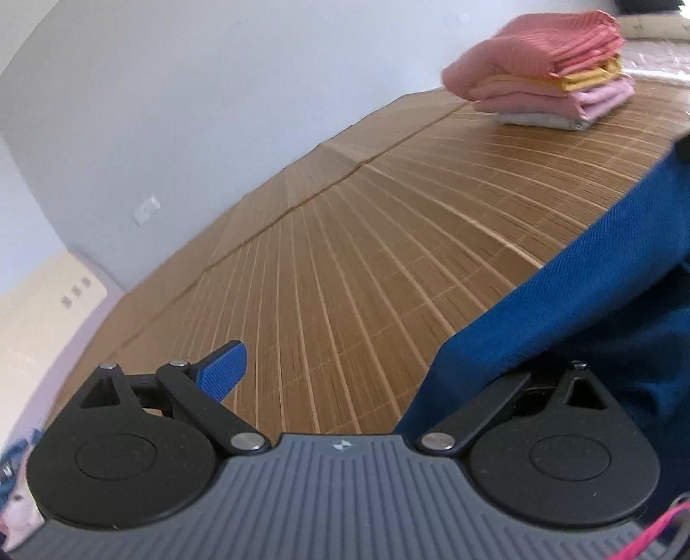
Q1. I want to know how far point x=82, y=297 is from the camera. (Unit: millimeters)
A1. 1322 millimeters

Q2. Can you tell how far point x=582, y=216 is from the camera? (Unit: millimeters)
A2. 206 millimeters

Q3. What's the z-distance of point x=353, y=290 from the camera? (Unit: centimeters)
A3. 31.7 centimeters

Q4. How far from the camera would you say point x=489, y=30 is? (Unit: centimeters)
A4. 135.9 centimeters

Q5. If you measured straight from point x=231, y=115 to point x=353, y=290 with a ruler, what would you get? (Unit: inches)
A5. 57.5 inches

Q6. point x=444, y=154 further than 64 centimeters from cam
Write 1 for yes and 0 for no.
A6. 0

